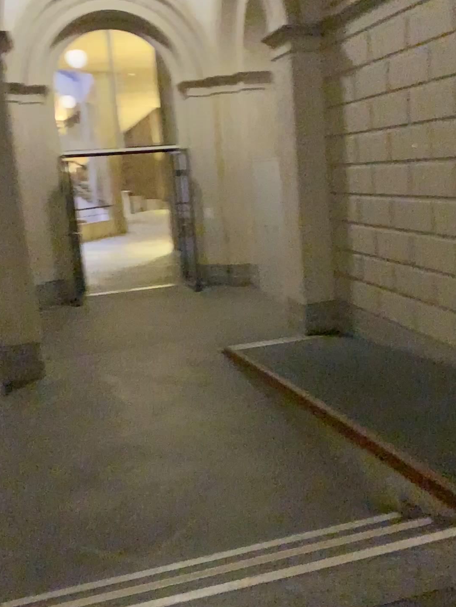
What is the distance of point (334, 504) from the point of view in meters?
3.59

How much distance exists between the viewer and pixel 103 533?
3.55 m

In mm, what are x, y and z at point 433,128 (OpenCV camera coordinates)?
(1506, -1286, 4875)

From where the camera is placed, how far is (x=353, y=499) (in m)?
3.64

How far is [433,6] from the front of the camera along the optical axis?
4.65 metres

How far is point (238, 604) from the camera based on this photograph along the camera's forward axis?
88.9 inches

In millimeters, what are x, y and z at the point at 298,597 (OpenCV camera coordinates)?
(234, 962, 2266)

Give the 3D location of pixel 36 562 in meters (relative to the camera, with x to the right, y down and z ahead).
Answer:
(-0.92, 1.24, 3.36)

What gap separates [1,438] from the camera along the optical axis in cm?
493

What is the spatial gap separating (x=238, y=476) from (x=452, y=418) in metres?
1.29

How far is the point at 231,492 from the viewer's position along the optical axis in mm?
3896

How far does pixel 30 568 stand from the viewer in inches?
130

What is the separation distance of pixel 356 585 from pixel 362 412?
6.16ft

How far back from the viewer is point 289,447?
174 inches
